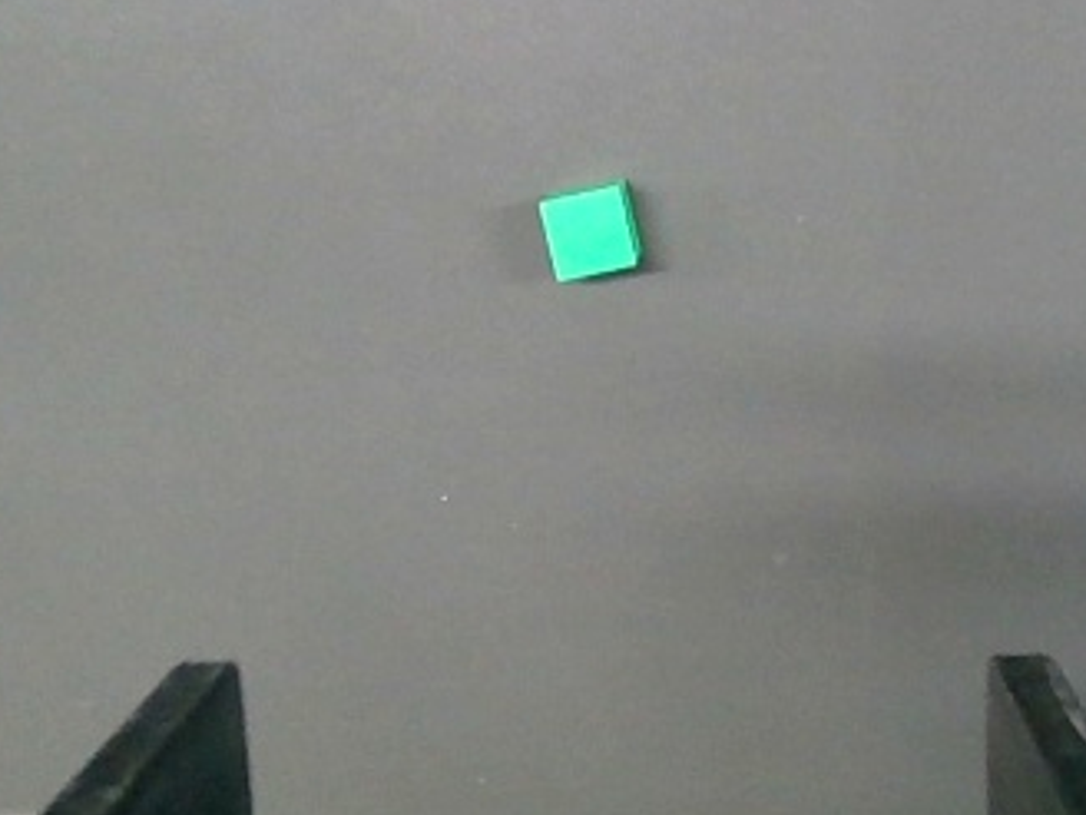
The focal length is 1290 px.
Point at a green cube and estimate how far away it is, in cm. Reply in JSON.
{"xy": [594, 236], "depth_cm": 56.6}
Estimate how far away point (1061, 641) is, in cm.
60.6
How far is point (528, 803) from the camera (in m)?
0.622
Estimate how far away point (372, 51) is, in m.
0.568
